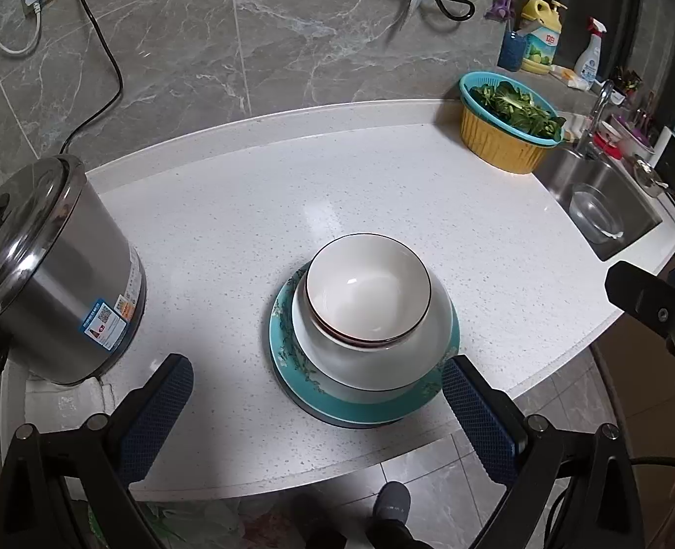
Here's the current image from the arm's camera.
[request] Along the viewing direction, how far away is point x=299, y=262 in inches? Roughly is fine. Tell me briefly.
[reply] From the lens, point x=299, y=262 is about 16 in away.
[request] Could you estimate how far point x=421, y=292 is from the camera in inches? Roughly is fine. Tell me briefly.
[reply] The range from the camera to point x=421, y=292 is 11 in.
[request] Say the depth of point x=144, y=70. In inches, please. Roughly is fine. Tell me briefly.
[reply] Looking through the camera, point x=144, y=70 is about 13 in away.
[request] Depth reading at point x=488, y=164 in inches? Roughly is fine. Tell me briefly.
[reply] Measured from the camera, point x=488, y=164 is 22 in away.
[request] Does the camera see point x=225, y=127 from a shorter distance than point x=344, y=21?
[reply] No
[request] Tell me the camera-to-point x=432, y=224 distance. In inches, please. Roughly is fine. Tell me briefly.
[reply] Looking through the camera, point x=432, y=224 is about 18 in away.
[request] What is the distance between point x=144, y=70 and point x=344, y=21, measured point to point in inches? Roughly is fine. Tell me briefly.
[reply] Point x=144, y=70 and point x=344, y=21 sit about 14 in from each other.
